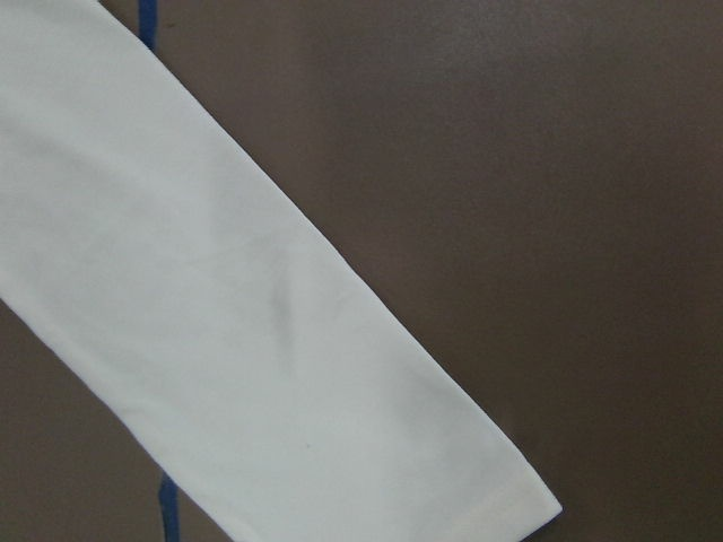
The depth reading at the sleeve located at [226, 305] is 23.6 centimetres.
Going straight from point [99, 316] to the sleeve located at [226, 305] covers 6.6 centimetres.
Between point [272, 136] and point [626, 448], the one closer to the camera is point [626, 448].
